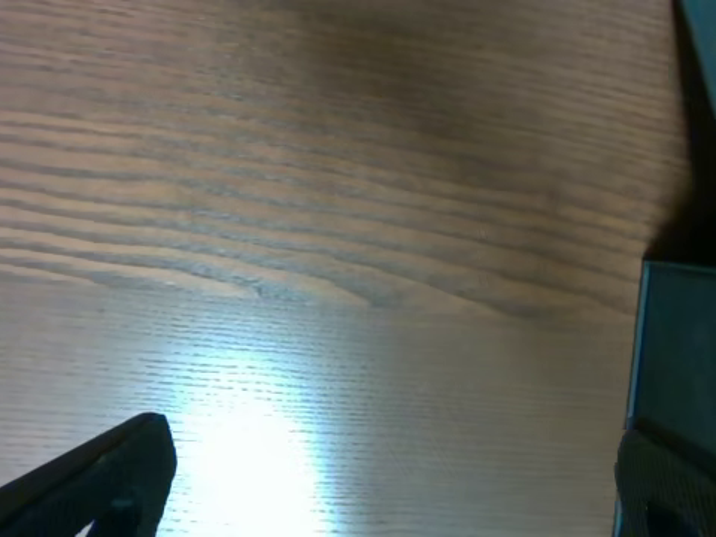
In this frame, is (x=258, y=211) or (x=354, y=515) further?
(x=354, y=515)

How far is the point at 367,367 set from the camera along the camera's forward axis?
0.872 feet

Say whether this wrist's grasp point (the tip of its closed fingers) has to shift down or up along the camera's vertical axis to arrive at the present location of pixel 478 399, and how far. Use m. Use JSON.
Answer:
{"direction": "down", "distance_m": 0.041}

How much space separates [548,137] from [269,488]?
0.807ft

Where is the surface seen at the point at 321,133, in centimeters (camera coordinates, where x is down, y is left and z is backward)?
(-6.9, 1.8, -24.9)

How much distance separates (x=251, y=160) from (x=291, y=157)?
0.066 ft

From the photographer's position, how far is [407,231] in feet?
0.847

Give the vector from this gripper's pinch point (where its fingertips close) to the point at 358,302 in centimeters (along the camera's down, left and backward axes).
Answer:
(-1.6, 0.5, -16.6)

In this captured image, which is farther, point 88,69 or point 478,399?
point 478,399

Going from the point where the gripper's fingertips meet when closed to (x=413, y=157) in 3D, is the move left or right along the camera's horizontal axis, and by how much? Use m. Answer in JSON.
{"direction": "right", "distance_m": 0.024}

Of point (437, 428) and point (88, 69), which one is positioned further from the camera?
point (437, 428)

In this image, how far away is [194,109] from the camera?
0.243 m

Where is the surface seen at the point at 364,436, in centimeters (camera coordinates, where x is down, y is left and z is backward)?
(9.4, -0.4, -27.0)

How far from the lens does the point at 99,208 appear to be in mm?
246

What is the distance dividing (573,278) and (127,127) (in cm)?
24.7

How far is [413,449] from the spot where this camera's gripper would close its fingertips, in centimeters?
19.4

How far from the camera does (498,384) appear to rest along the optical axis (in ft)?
0.895

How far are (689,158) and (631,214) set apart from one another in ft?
0.156

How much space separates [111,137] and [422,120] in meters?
0.154

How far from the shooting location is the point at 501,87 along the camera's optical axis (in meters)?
0.253

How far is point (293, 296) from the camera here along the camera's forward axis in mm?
258

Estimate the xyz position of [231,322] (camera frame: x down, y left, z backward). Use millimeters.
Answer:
(28, 65, -257)

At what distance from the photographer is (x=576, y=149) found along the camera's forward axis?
0.851ft

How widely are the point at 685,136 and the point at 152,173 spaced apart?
29.0 cm

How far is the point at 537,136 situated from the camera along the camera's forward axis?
257 mm
